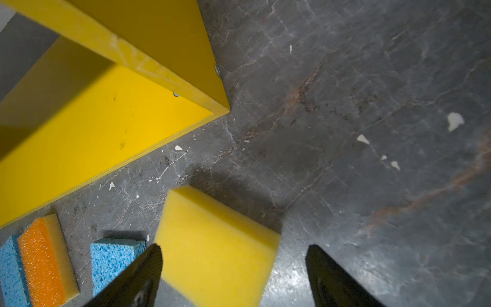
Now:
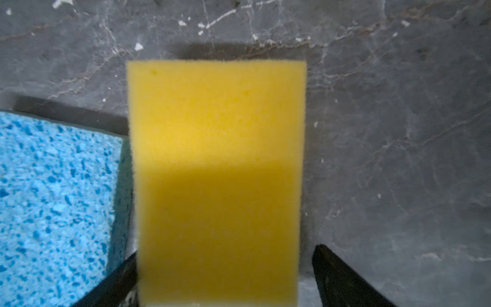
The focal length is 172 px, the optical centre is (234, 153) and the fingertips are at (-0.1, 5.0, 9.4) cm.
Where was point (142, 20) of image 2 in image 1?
[136, 184]
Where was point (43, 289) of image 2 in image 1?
out of view
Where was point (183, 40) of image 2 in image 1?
[152, 187]
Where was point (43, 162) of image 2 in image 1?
[111, 262]
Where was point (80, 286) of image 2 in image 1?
out of view
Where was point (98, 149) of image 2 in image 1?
[126, 253]
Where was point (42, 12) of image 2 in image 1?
[106, 193]
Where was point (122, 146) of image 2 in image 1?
[134, 250]
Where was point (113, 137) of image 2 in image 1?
[130, 246]
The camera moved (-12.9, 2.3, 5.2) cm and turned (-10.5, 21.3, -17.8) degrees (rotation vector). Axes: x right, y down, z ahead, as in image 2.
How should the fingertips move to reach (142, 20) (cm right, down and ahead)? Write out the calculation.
Same point in image 1: (136, 184)
Lens distortion: small
Corrected for the turn = (136, 184) rotated by (10.5, -21.3, 17.8) degrees = (21, 102)
Parallax in x = 21 − 142 = -121 px
Pixels from centre = 21 − 234 = -213 px
Depth = (focal length × move right − pixels from centre × move ahead) ÷ parallax = (172 × (-12.9) − (-213) × 5.2) ÷ (-121) = (-2218.8 − (-1107.6)) ÷ (-121) = -1111.2 ÷ (-121) = 9.2 cm
Right of the camera ≈ -4.9 cm
Down from the camera ≈ -6.6 cm
From the fingertips = (right, down, depth) − fingertips = (-4.9, -6.6, 9.2) − (-0.1, 5.0, 9.4) = (-4.8, -11.6, -0.2) cm
Between the fingers? no
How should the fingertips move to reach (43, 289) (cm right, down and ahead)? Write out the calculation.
Same point in image 1: out of view, so can't triangulate
Estimated depth ≈ 9.3 cm
Right of the camera ≈ -10.4 cm
Down from the camera ≈ 7.0 cm
From the fingertips = (right, down, depth) − fingertips = (-10.4, 7.0, 9.3) − (-0.1, 5.0, 9.4) = (-10.3, 2.0, -0.1) cm
Between the fingers? no
